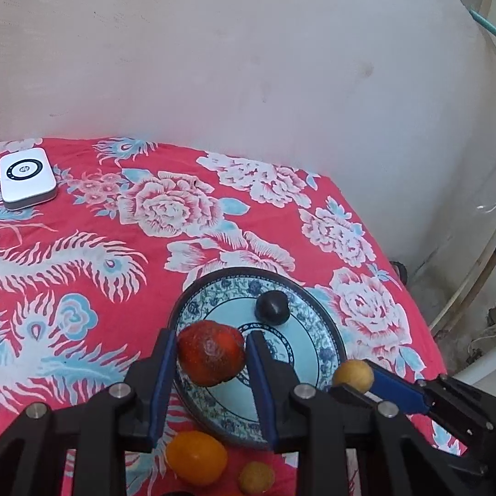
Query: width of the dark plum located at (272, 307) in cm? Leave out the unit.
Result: 2.7
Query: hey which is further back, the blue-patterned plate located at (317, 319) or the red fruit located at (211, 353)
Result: blue-patterned plate
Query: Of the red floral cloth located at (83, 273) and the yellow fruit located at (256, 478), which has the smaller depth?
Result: yellow fruit
